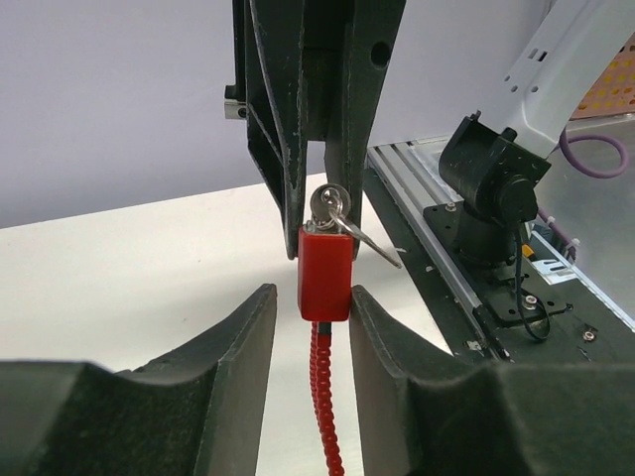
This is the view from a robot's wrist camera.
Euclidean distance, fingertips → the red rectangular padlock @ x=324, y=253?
2.5 centimeters.
